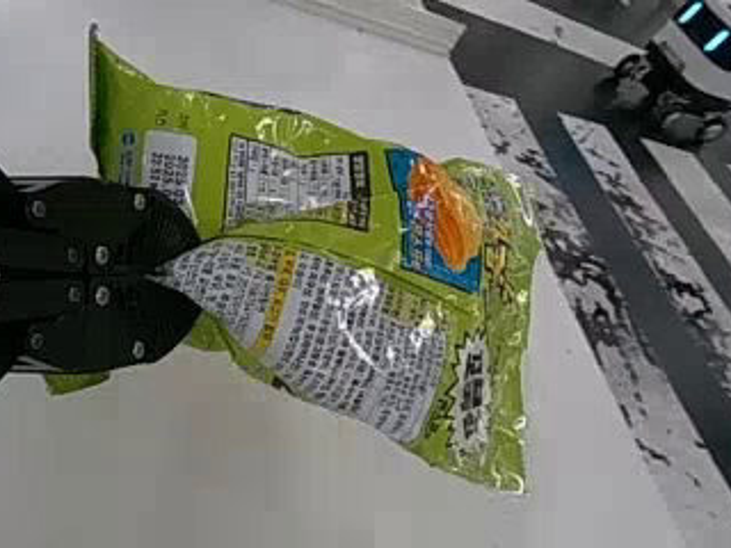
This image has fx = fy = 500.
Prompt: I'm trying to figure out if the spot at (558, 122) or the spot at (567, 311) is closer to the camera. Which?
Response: spot at (567, 311)

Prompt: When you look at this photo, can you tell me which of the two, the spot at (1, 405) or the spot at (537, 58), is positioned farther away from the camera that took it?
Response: spot at (537, 58)

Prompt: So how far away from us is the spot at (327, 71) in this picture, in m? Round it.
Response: 0.54

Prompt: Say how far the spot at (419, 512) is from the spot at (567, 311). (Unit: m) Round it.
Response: 0.26

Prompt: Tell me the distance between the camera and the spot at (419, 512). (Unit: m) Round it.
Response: 0.30

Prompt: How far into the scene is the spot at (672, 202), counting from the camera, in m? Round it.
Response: 2.70

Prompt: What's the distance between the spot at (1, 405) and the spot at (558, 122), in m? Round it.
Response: 2.81

